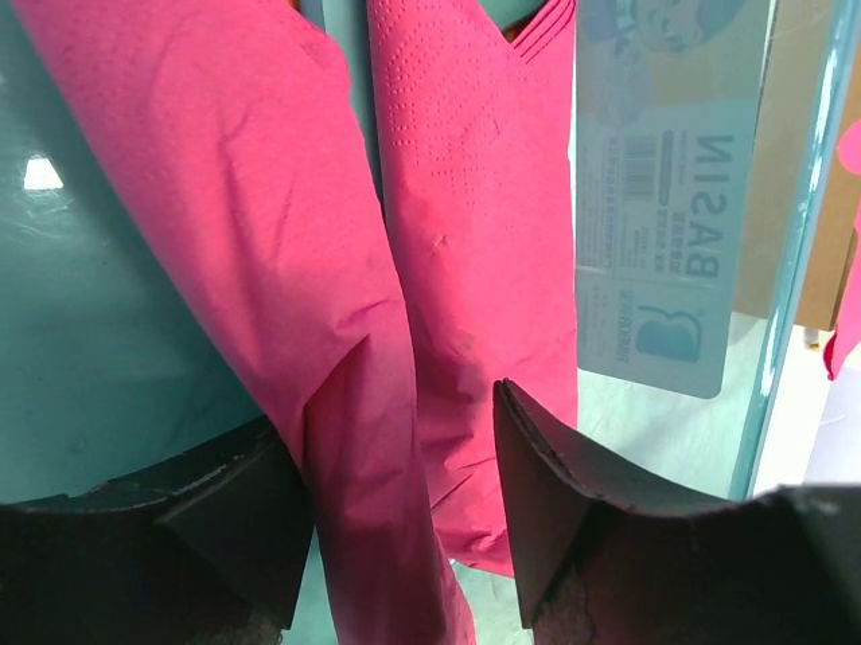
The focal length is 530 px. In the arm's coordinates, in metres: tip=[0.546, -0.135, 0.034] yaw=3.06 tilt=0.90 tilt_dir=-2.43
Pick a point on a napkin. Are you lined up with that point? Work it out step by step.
Napkin: pixel (210, 104)
Where the gripper would land if lowered vertically: (409, 389)
Error right in the image ≈ -0.054 m
Error up in the image ≈ 0.070 m
Image right, in the arm's axes = (cos(yaw), sin(yaw)) = (cos(3.06), sin(3.06)) = (-0.997, 0.082)
Image up, in the arm's axes = (-sin(yaw), cos(yaw)) = (-0.082, -0.997)
Move = error right × image right + error up × image up = -0.054 × (-0.997, 0.082) + 0.070 × (-0.082, -0.997) = (0.048, -0.074) m
Target = tip + move = (0.546, -0.135) + (0.048, -0.074) = (0.594, -0.209) m
Distance to move = √(0.048² + (-0.074)²) = 0.088 m
Lined up (within 0.02 m)? 0.088 ≥ 0.02, so no
